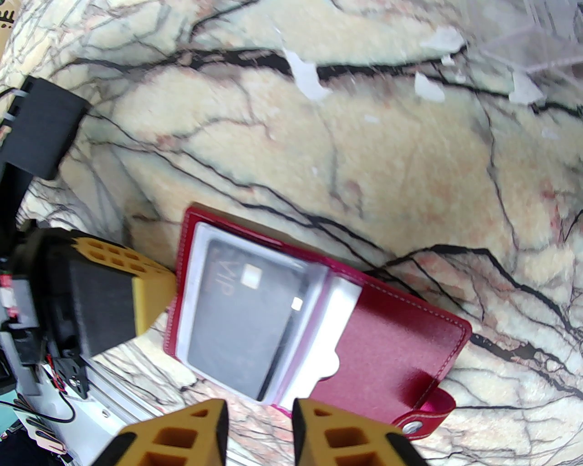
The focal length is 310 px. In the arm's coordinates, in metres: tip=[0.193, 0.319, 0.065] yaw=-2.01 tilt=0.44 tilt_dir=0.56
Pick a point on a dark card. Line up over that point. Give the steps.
Dark card: at (246, 318)
Where the gripper would land: (310, 316)
Gap right in the picture ≈ -0.032 m
Gap up in the picture ≈ -0.006 m
Picture right, in the arm's axes = (cos(yaw), sin(yaw)) = (cos(-2.01), sin(-2.01)) = (-0.425, -0.905)
Picture up, in the arm's axes = (-sin(yaw), cos(yaw)) = (0.905, -0.425)
Move = gap right × picture right + gap up × picture up = -0.032 × (-0.425, -0.905) + (-0.006) × (0.905, -0.425) = (0.008, 0.032) m
New position = tip + move = (0.193, 0.319) + (0.008, 0.032) = (0.201, 0.351) m
Length of the move = √(0.008² + 0.032²) = 0.033 m
Lined up before moving (within 0.02 m)? 0.033 ≥ 0.02, so no
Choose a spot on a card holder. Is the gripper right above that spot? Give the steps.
Card holder: at (391, 345)
Where the gripper would land: (310, 316)
Gap right in the picture ≈ 0.040 m
Gap up in the picture ≈ -0.011 m
Picture right, in the arm's axes = (cos(yaw), sin(yaw)) = (cos(-2.01), sin(-2.01)) = (-0.425, -0.905)
Picture up, in the arm's axes = (-sin(yaw), cos(yaw)) = (0.905, -0.425)
Move = gap right × picture right + gap up × picture up = 0.040 × (-0.425, -0.905) + (-0.011) × (0.905, -0.425) = (-0.027, -0.032) m
New position = tip + move = (0.193, 0.319) + (-0.027, -0.032) = (0.166, 0.287) m
Length of the move = √((-0.027)² + (-0.032)²) = 0.042 m
Lined up (within 0.02 m)? 0.042 ≥ 0.02, so no
